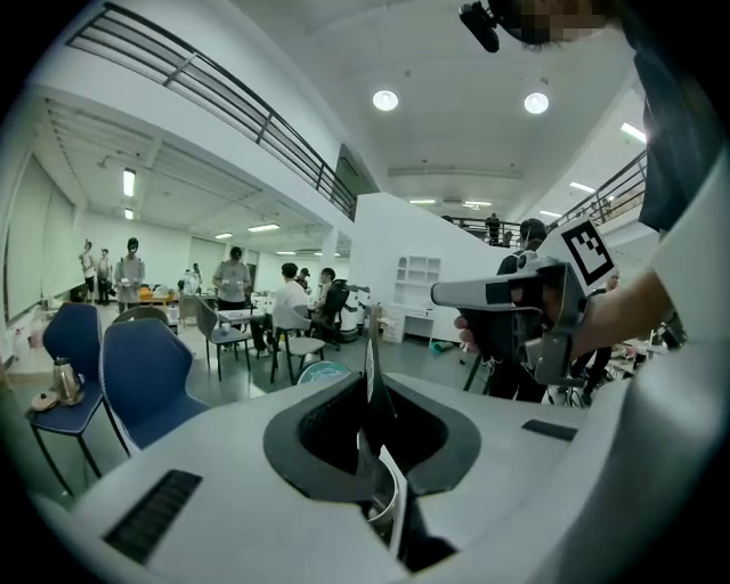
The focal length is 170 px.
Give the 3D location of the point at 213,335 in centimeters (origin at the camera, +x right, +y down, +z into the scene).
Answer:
(-156.9, 48.0, 141.9)

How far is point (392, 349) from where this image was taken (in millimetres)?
3471

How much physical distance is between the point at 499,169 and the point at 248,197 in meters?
9.037

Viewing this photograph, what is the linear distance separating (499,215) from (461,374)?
10.668 m

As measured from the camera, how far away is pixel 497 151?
4425 mm

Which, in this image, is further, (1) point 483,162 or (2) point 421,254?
(1) point 483,162

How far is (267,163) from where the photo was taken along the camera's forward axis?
7.018 feet

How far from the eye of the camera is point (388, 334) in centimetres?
410.3

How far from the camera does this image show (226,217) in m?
3.989

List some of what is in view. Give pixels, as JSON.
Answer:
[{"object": "thin flat tea bag", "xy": [370, 355]}]

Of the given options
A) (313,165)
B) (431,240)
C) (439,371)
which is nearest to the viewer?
(439,371)

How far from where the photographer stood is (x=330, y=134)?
373.5cm

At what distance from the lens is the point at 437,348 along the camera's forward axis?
132.03 inches

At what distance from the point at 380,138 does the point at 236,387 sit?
7882mm

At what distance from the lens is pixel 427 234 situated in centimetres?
424.8

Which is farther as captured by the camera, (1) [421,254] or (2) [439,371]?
(1) [421,254]

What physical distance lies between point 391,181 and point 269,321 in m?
8.582

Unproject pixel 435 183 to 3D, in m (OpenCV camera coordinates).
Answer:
(3.390, -5.191, 7.264)
